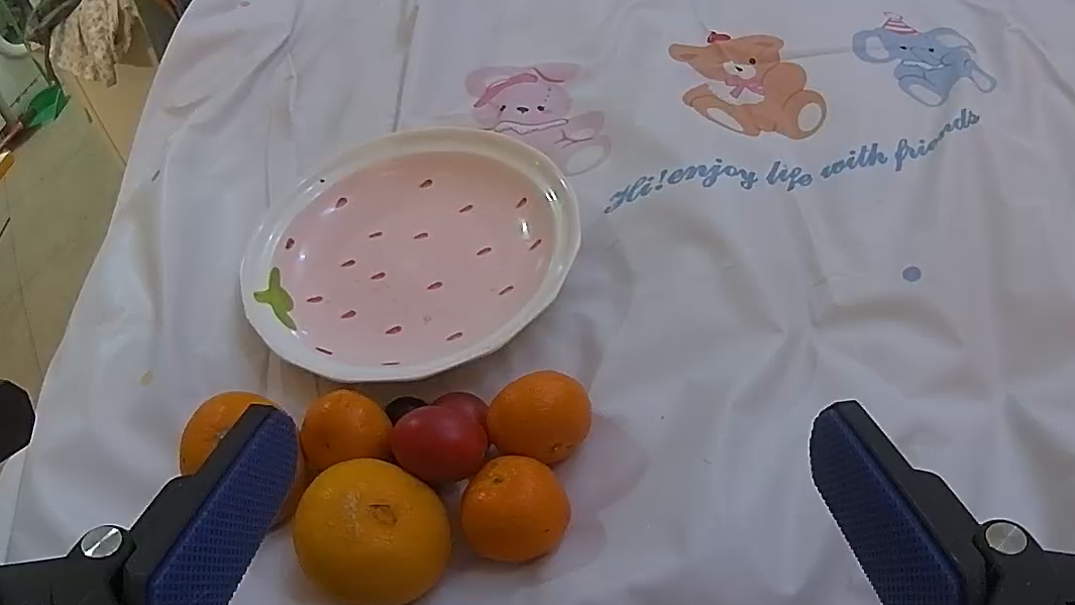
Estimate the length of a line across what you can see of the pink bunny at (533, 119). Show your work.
True size ≈ 9.2 cm
Opposite edges: (476, 123), (602, 116)
Size in pixels = √((602 − 476)² + (123 − 116)²) = 126 px
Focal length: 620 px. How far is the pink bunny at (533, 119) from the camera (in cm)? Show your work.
Depth = focal length × true size / size in pixels = 620 × 9.2 / 126 = 45.3 cm
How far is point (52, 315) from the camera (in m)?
1.066
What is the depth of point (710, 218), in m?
0.335
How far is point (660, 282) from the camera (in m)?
0.319
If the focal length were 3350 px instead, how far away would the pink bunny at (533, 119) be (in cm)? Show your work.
Depth = focal length × true size / size in pixels = 3350 × 9.2 / 126 = 244.6 cm
